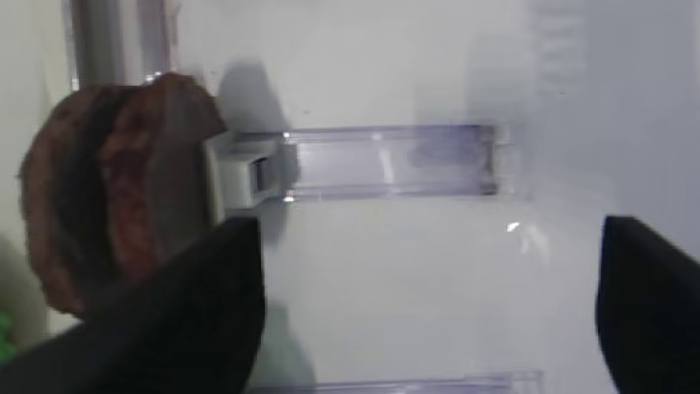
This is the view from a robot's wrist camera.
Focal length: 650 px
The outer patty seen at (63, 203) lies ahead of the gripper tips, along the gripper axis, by 9.7 cm.
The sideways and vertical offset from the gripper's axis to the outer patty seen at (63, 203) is 12.5 cm left and 4.0 cm down.
